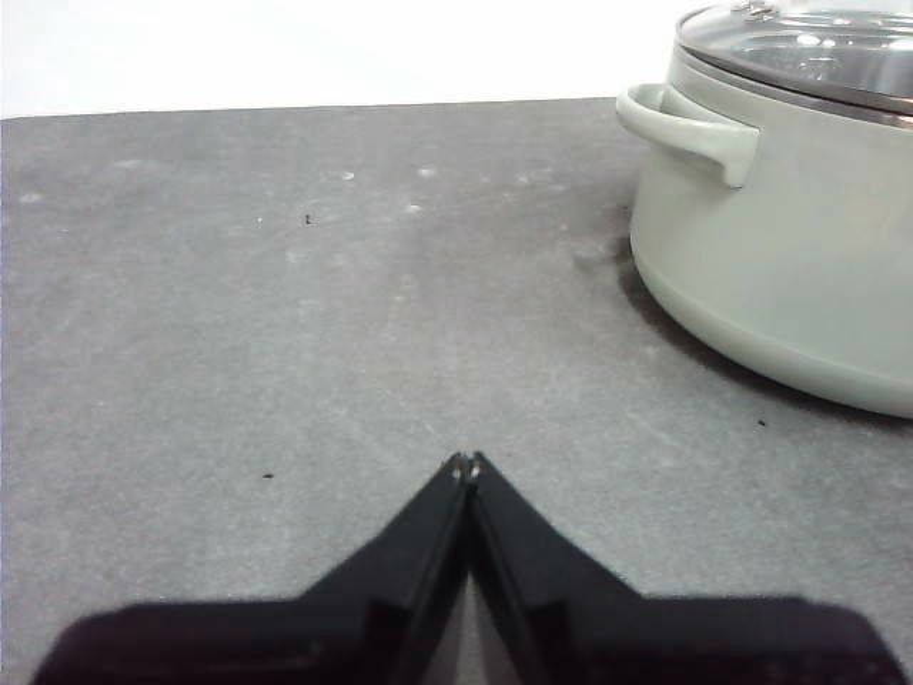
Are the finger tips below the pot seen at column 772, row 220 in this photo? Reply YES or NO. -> YES
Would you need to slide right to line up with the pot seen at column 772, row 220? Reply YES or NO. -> YES
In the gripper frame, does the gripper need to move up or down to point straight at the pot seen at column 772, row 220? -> up
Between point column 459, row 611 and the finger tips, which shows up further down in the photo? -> point column 459, row 611
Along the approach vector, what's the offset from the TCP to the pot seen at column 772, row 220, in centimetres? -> 15
